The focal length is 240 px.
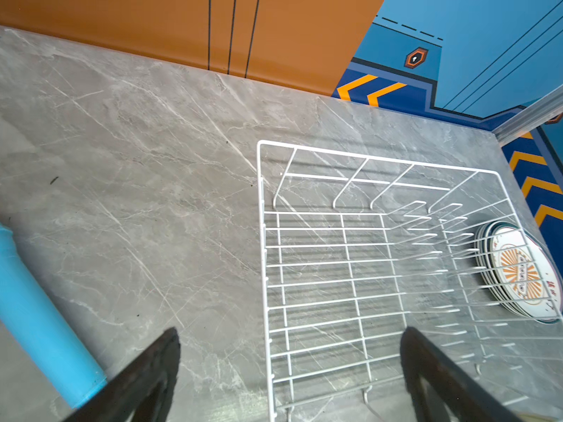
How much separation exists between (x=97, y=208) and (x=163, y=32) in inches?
11.73

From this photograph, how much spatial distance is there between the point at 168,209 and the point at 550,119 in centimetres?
96.7

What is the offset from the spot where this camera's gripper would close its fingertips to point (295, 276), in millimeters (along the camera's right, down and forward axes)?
(18, 44, 264)

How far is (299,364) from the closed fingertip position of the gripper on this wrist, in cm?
26.7

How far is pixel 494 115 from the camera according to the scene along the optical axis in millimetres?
660

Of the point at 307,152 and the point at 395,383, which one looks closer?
the point at 395,383

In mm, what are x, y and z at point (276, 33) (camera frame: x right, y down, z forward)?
(-8, -299, 423)

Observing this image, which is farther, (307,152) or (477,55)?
(477,55)

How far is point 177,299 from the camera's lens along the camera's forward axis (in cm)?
30.7

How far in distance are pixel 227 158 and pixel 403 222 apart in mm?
350

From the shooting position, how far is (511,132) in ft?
2.238

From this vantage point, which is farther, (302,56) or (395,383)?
(302,56)

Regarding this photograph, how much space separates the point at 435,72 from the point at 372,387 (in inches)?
23.72

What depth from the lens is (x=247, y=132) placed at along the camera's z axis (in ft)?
1.398

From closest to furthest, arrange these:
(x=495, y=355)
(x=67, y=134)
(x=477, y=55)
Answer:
(x=67, y=134) → (x=495, y=355) → (x=477, y=55)

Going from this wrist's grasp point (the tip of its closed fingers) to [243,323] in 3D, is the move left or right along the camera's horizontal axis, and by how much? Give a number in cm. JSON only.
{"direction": "left", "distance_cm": 5.3}

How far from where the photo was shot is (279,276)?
0.353 metres

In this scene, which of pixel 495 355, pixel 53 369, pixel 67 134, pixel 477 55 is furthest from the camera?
pixel 477 55

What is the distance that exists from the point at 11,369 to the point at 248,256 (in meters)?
0.255

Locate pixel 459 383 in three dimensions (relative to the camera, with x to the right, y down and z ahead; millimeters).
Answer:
(50, 45, 65)

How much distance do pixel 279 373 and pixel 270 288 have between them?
99mm

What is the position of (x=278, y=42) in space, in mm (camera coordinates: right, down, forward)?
(-4, -294, 437)

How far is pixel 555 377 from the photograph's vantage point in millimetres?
432

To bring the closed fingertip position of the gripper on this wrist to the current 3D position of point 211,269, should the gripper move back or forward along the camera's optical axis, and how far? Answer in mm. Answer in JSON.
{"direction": "forward", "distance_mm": 235}

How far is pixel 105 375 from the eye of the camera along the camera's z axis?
256 millimetres

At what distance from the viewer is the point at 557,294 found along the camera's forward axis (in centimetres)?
45.1

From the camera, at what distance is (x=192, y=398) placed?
27.7 cm
